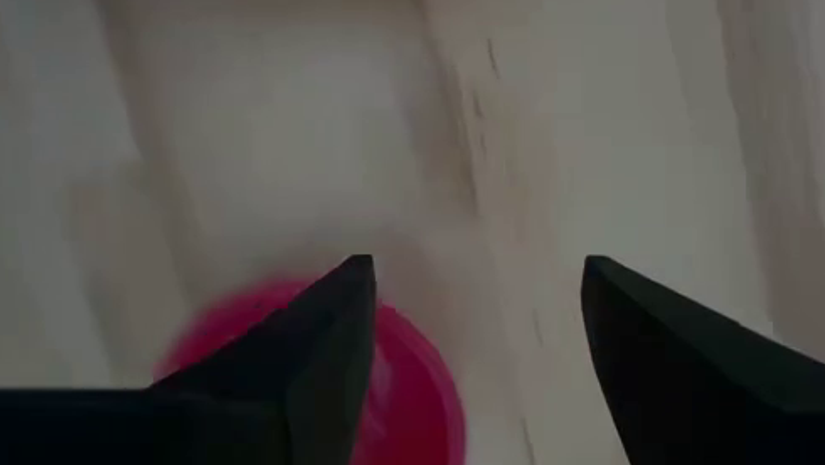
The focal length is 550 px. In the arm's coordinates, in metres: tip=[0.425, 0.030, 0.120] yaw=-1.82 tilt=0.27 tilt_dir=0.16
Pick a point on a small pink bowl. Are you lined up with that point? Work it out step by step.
Small pink bowl: at (396, 381)
Where the gripper would land: (482, 194)
Offset right in the picture ≈ -0.036 m
Offset up in the picture ≈ -0.085 m
Picture right, in the arm's axes = (cos(yaw), sin(yaw)) = (cos(-1.82), sin(-1.82)) = (-0.247, -0.969)
Picture up, in the arm's axes = (-sin(yaw), cos(yaw)) = (0.969, -0.247)
Move = offset right × picture right + offset up × picture up = -0.036 × (-0.247, -0.969) + (-0.085) × (0.969, -0.247) = (-0.073, 0.056) m
Goal = tip + move = (0.425, 0.030) + (-0.073, 0.056) = (0.352, 0.086) m
Distance to move = √((-0.073)² + 0.056²) = 0.092 m
Lined up (within 0.02 m)? 0.092 ≥ 0.02, so no
